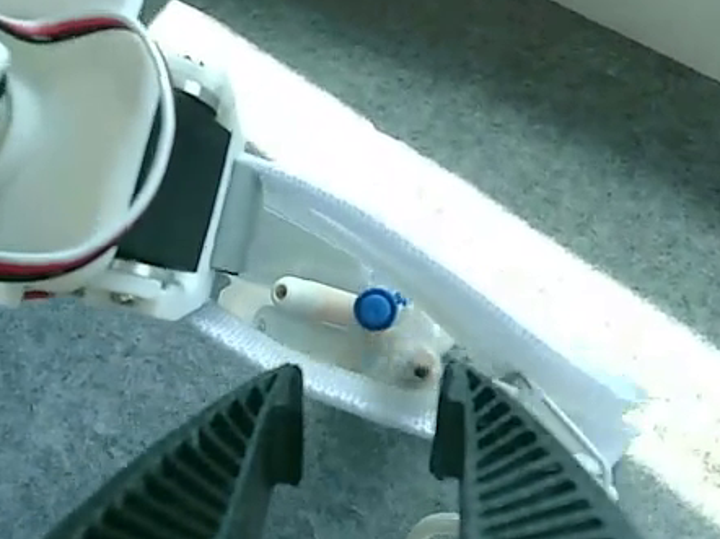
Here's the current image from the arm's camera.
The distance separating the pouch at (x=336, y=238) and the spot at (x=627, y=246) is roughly 0.267 metres.
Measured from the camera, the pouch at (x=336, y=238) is 0.161 metres away.
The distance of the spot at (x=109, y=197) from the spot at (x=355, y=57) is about 0.384 metres.
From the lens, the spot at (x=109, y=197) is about 0.117 metres away.
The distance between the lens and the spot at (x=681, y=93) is 0.449 metres.
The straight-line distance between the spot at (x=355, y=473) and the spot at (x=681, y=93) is 0.307 metres.
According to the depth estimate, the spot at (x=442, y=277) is 0.146 metres from the camera.
